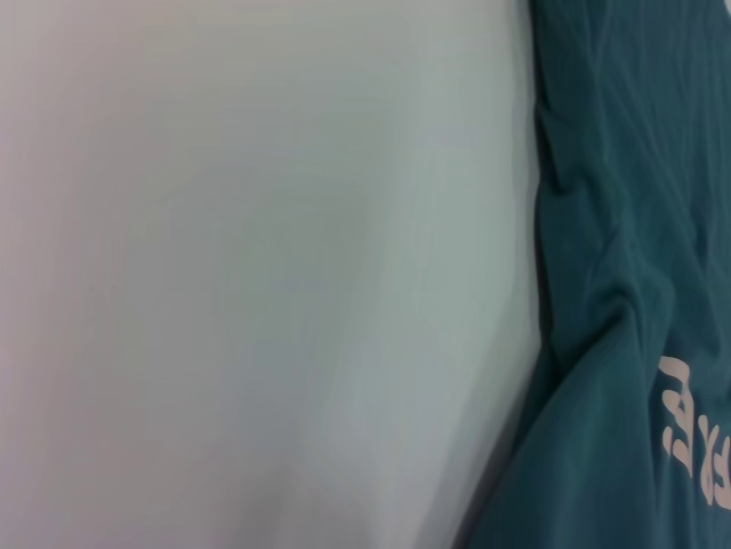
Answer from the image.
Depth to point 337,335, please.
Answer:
Around 18.9 cm
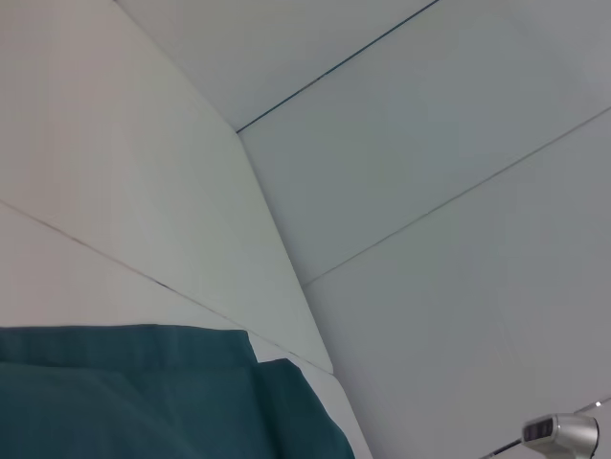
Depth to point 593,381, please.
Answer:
Around 81.7 cm
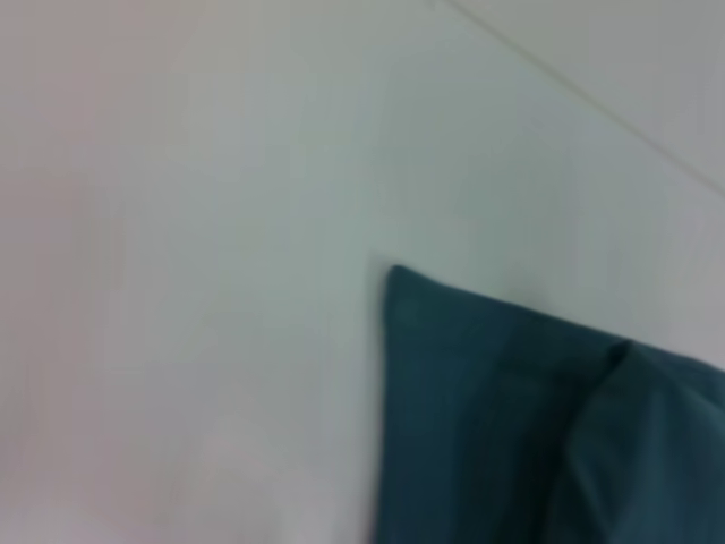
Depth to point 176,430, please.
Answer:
Around 19.3 cm
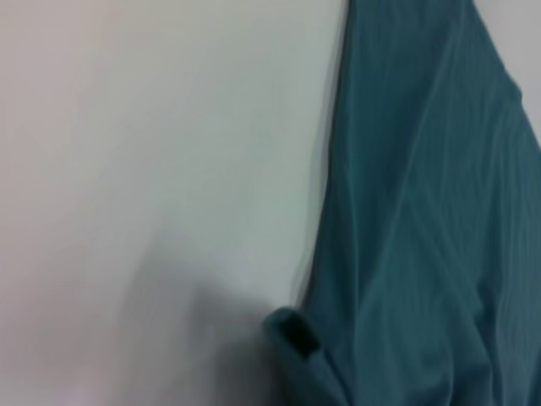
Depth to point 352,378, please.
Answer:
Around 27.0 cm
